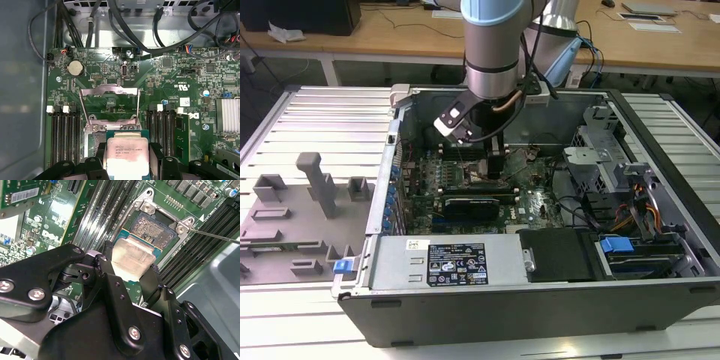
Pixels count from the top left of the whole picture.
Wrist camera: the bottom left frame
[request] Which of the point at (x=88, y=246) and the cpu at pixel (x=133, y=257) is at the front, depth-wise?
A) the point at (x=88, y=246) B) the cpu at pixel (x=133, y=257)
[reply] B) the cpu at pixel (x=133, y=257)
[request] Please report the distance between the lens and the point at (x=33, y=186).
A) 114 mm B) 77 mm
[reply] A) 114 mm
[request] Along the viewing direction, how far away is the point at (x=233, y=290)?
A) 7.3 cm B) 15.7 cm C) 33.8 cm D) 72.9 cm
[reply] B) 15.7 cm
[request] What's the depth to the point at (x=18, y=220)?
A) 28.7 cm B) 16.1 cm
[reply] B) 16.1 cm
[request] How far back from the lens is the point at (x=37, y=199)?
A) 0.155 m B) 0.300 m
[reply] A) 0.155 m
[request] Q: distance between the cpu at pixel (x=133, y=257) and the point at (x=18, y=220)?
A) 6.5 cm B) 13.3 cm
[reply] B) 13.3 cm
